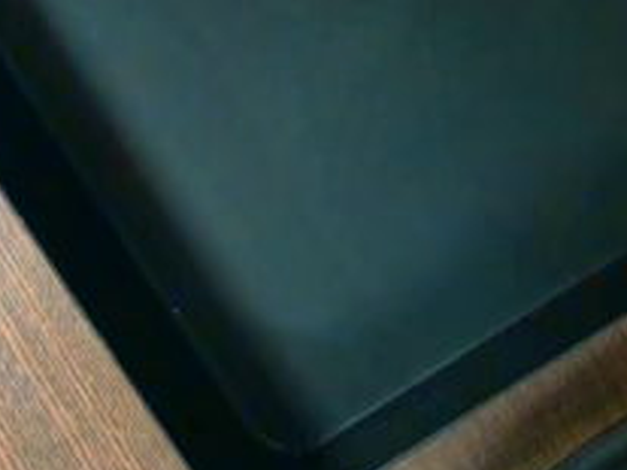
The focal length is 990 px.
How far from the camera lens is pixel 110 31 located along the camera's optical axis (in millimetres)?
305

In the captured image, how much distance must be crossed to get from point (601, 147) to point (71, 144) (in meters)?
0.15

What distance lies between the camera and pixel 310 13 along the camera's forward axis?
29.8cm

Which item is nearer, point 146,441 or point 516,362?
point 516,362

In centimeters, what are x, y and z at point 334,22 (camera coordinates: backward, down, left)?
(-29.7, -6.1, -0.7)

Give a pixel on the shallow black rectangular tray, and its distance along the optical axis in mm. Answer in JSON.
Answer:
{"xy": [307, 141], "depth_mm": 298}

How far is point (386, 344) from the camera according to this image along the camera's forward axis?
0.29m

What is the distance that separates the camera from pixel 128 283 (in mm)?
299

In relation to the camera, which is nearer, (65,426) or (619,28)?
(619,28)

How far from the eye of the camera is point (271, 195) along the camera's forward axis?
0.981 feet

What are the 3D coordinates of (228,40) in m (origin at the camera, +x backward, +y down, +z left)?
(-0.301, -0.055, 0.023)

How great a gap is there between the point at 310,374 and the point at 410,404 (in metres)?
0.03

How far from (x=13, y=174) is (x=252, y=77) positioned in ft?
0.23

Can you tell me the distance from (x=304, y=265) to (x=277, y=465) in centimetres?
6.0

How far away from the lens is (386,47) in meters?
0.29

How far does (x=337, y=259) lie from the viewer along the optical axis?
0.973ft

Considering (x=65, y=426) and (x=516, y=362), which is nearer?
(x=516, y=362)

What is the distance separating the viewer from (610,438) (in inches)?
10.70
